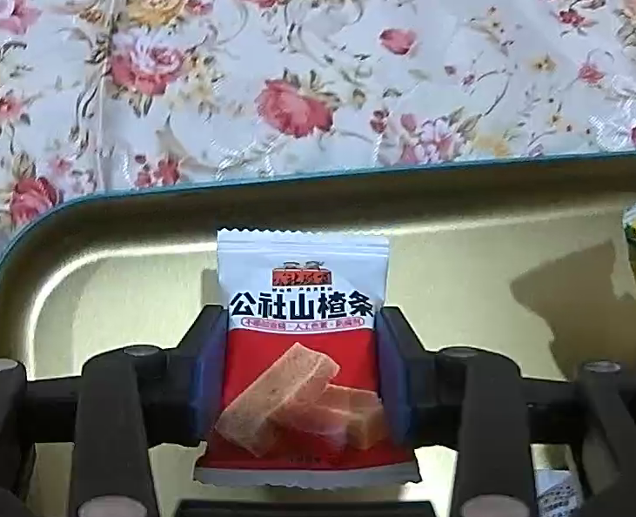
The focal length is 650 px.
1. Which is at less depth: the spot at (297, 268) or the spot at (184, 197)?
spot at (297, 268)
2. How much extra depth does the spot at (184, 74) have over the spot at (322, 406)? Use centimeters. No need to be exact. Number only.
9
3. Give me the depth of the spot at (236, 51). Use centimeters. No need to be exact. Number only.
24
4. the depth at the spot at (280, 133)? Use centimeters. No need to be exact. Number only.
22
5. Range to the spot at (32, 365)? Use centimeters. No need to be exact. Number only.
20
